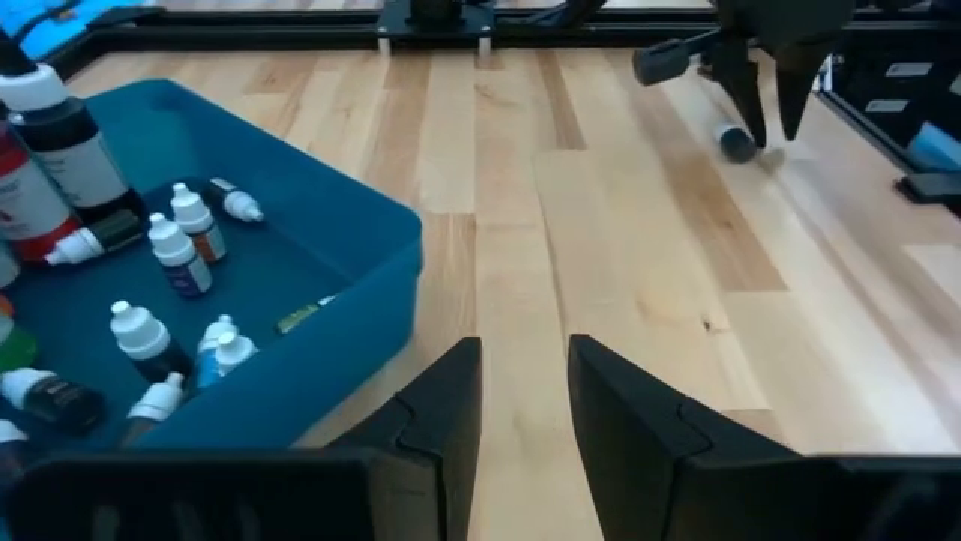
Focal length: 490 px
Input: Along the direction of approach, how far does the white cap at pixel (138, 329) lie ahead of the tips (m)?
Output: Still 0.088m.
Input: Would you need to slide right to line up with the white cap at pixel (138, 329)? (Y/N)
Output: N.
